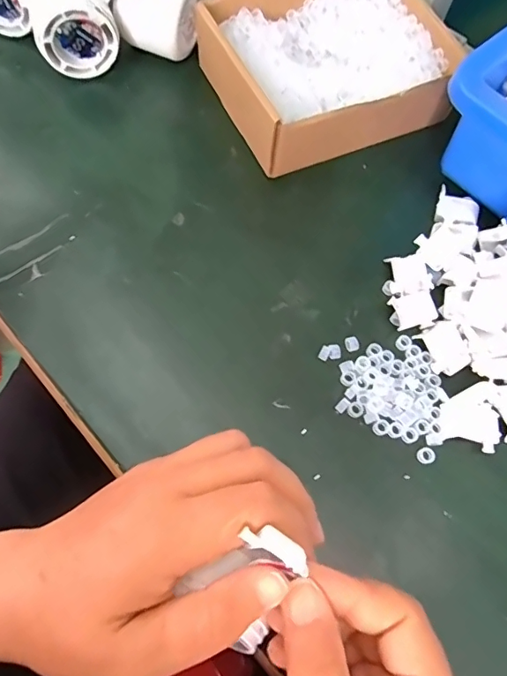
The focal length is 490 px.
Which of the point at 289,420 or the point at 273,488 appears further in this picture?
the point at 289,420

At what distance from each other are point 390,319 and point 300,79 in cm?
19.3

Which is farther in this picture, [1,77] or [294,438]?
[1,77]

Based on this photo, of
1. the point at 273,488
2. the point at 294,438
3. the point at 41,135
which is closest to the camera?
the point at 273,488

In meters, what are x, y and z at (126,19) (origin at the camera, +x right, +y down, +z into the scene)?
(-0.097, -0.243, 0.371)

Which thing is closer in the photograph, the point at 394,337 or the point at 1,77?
the point at 394,337

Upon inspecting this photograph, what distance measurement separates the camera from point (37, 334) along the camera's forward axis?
29.6 cm

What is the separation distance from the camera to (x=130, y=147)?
0.371 m

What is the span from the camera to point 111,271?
32.4 cm

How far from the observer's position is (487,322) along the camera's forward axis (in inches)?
11.90

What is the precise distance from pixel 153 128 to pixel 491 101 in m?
0.240

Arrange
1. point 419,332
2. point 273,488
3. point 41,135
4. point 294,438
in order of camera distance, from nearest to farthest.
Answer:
point 273,488
point 294,438
point 419,332
point 41,135

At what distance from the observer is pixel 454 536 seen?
27.0 cm

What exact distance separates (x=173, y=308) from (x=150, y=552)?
166mm

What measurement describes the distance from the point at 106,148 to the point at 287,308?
191 mm

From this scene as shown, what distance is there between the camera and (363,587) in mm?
194

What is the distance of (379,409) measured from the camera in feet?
0.951

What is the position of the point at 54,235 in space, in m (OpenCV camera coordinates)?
(-0.133, -0.069, 0.328)

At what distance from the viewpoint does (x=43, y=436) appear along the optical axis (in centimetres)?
48.9

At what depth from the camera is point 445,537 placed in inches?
10.63

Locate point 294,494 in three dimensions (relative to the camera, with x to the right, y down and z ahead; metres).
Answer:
(0.017, 0.065, 0.206)

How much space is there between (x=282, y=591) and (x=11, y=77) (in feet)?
1.346

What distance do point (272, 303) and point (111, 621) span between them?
0.652ft
